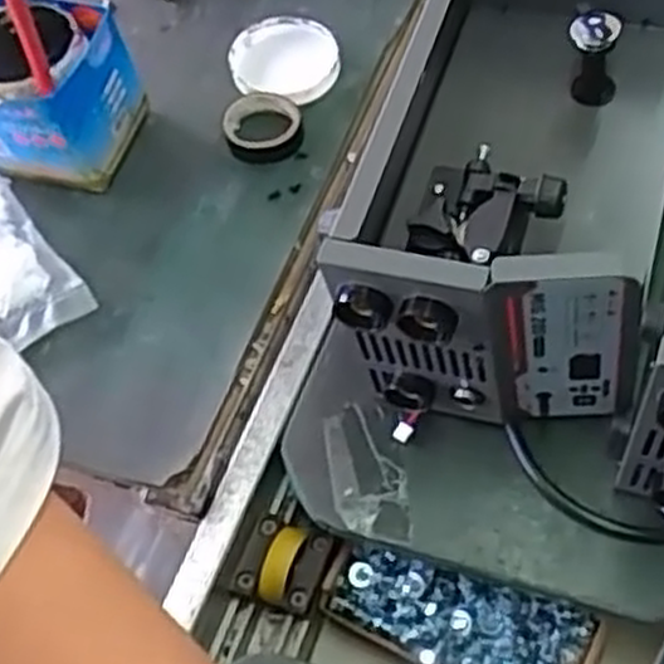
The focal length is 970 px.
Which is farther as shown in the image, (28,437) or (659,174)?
(659,174)

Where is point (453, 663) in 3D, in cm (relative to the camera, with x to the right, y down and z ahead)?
(7.7, 20.5, 60.9)

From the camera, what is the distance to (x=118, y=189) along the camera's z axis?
30.31 inches

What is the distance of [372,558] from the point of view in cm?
63.2

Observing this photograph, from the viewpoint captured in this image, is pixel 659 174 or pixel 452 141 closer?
pixel 659 174

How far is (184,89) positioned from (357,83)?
0.455 feet

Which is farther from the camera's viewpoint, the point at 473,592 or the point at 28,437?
the point at 473,592

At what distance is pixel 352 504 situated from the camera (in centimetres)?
60.5

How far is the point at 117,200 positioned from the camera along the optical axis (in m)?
0.763

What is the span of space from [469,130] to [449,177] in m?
0.134

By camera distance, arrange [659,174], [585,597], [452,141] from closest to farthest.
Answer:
[585,597]
[659,174]
[452,141]

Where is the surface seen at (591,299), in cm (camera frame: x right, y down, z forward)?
(13.4, -1.6, 48.9)

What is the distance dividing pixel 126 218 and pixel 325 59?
0.200m

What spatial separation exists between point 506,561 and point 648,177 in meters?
0.265

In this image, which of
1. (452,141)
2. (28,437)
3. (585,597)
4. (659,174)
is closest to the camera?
(28,437)

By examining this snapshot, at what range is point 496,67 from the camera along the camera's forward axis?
0.663m

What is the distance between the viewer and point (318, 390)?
2.130ft

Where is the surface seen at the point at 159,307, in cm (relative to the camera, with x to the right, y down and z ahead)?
(-11.5, -1.8, 69.0)

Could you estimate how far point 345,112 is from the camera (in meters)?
0.775

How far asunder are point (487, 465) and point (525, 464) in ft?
0.078

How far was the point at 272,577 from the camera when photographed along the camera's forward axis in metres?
0.627

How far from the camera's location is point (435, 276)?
49.2 centimetres

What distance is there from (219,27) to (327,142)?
0.471ft
